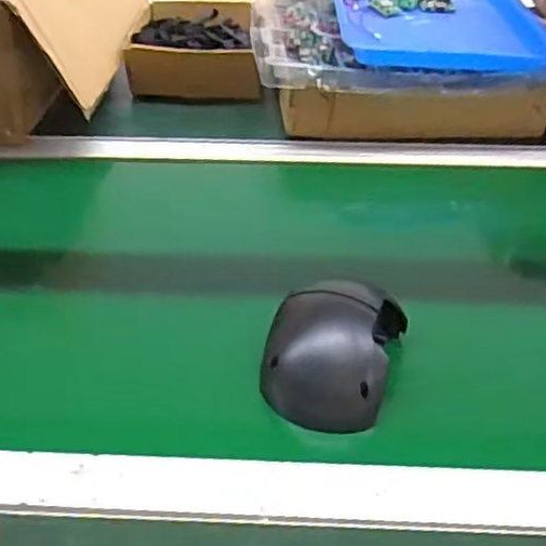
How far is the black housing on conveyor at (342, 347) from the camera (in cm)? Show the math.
Opposite edges: (333, 280), (333, 433)
True size ≈ 11.1 cm
Size in pixels = 433 − 280 = 153 px
Focal length ≈ 690 px
Distance = focal length × true size / size in pixels = 690 × 11.1 / 153 = 50.1 cm
